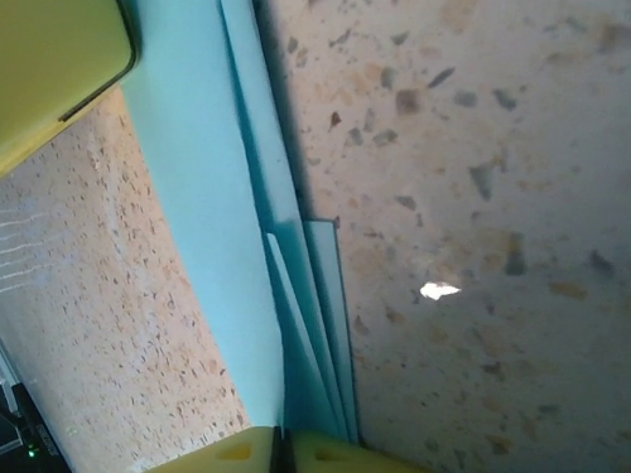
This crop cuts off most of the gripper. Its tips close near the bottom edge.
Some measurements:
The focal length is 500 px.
Move the end effector until it points at the paper @ (213, 175) — how far in each direction, sideways and vertical in m? Positive means right and up. (-0.013, 0.047)
How far must I push the gripper forward so the fingertips line up with the paper @ (213, 175) in m? 0.021
